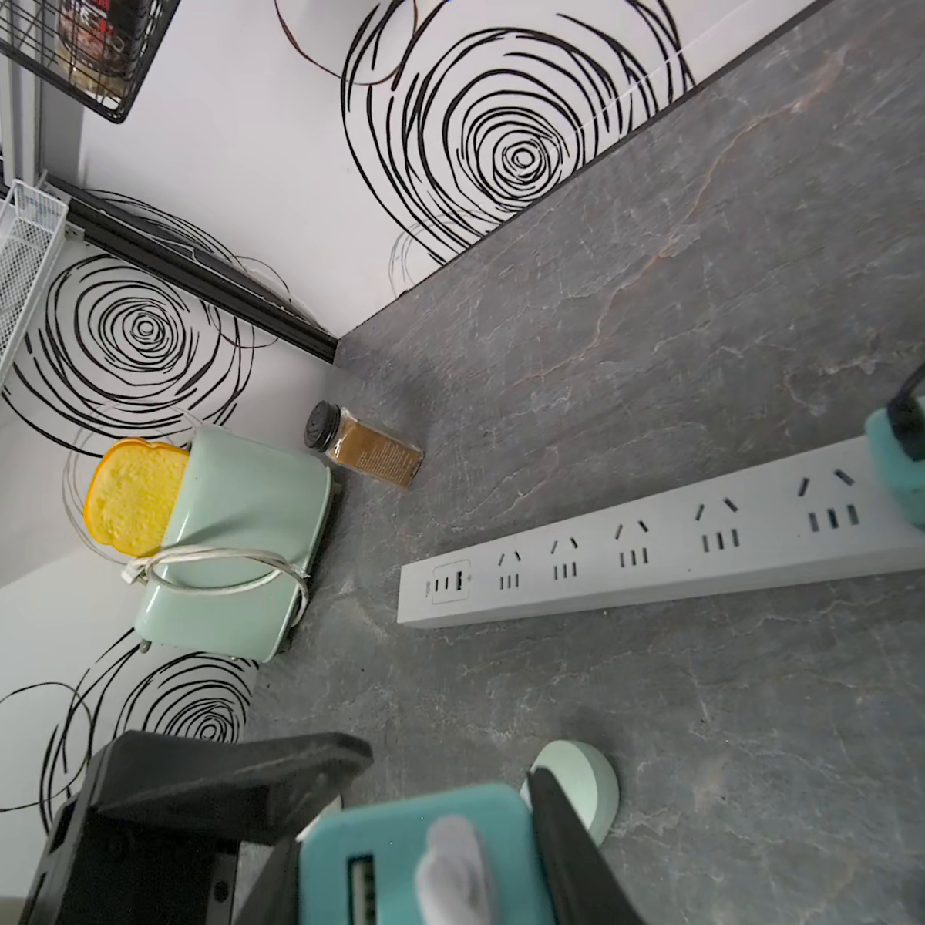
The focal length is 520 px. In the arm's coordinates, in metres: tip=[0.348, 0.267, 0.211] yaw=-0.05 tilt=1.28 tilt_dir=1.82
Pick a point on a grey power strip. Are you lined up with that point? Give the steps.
Grey power strip: pixel (737, 544)
Spot straight below the gripper: (787, 852)
Error right in the picture ~ 0.032 m, after correcting for the viewing angle (in raw pixels, the point is left of the landing spot)
Error up in the picture ~ 0.102 m
Picture right, in the arm's axes = (cos(yaw), sin(yaw)) = (cos(-0.05), sin(-0.05)) = (0.999, -0.050)
Picture up, in the arm's axes = (-sin(yaw), cos(yaw)) = (0.050, 0.999)
Move = error right * picture right + error up * picture up = 0.032 * (0.999, -0.050) + 0.102 * (0.050, 0.999) = (0.037, 0.100) m
Goal = tip + move = (0.348, 0.267) + (0.037, 0.100) = (0.385, 0.367) m
Length of the move = sqrt(0.037**2 + 0.100**2) = 0.107 m
Lined up (within 0.02 m)? 0.107 >= 0.02, so no
